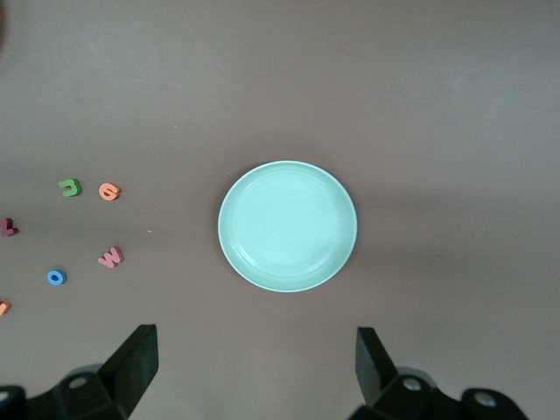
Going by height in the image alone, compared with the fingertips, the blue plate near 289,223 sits higher.
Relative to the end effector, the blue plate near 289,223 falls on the right.
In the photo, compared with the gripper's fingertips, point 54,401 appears lower.
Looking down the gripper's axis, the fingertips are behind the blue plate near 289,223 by 340mm.
